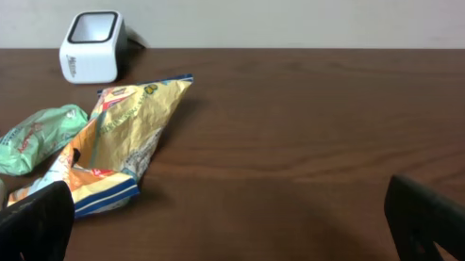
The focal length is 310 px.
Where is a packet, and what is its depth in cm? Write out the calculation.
Location: (115, 160)
Opposite edges: (85, 126), (140, 176)
Size in the image = √((140 - 85)² + (176 - 126)²) = 74 px
True size ≈ 7.6 cm
Distance from the camera = focal length × true size / size in the image = 310 × 7.6 / 74 = 31.8 cm
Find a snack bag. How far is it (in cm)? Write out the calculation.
Location: (41, 135)
Opposite edges: (17, 125), (43, 159)
Size in the image = √((43 - 17)² + (159 - 125)²) = 43 px
True size ≈ 4.6 cm
Distance from the camera = focal length × true size / size in the image = 310 × 4.6 / 43 = 33.2 cm
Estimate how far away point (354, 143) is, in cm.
36.0
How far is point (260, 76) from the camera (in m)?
0.51
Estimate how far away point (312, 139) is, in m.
0.37
